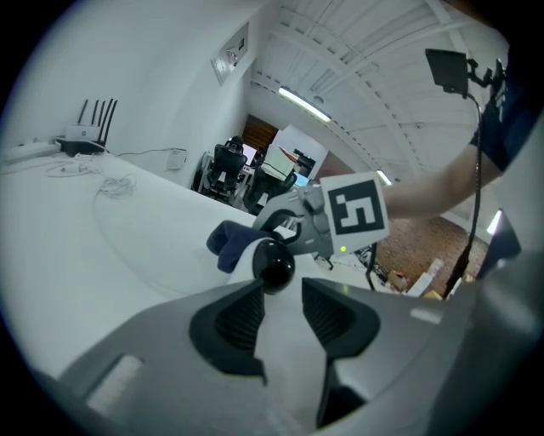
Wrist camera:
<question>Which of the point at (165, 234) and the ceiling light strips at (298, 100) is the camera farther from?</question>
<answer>ceiling light strips at (298, 100)</answer>
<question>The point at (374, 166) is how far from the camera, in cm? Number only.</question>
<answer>345.1</answer>
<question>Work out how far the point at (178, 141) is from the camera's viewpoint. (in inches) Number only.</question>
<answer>34.8</answer>
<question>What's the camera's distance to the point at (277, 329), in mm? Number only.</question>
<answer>150</answer>
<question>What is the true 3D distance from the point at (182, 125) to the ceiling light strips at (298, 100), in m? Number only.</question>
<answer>2.216</answer>
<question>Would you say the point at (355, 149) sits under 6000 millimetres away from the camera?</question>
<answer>Yes</answer>
